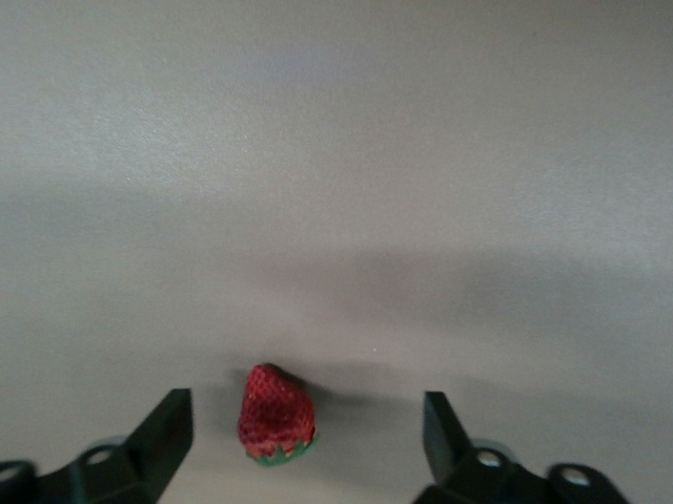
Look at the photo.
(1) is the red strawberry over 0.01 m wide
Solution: Yep
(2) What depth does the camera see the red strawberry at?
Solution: 0.158 m
